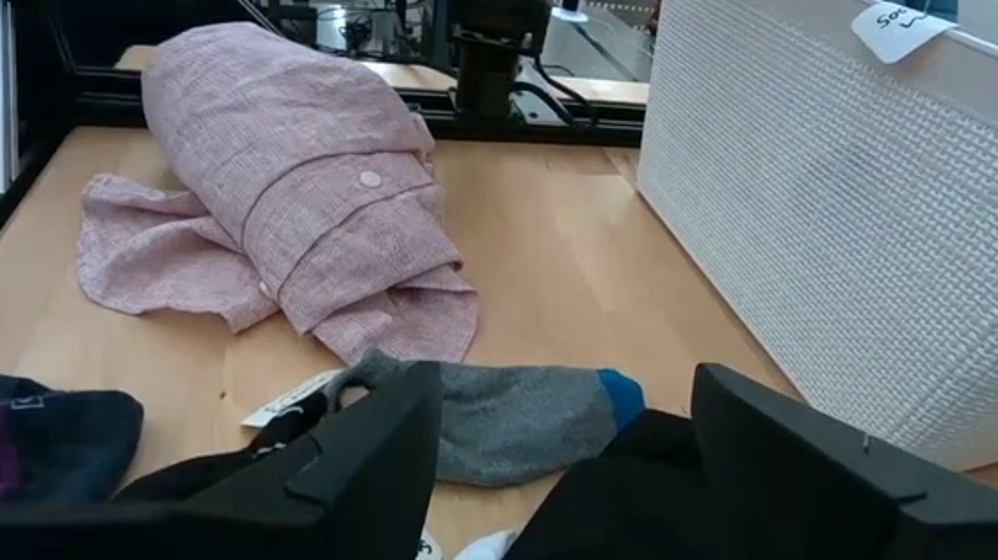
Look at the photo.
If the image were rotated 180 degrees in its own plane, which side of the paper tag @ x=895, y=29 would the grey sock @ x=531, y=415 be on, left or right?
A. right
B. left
A.
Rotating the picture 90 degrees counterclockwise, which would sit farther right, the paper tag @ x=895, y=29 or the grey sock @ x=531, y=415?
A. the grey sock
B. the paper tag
A.
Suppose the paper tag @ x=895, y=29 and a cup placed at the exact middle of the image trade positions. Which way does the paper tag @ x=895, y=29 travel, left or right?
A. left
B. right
A.
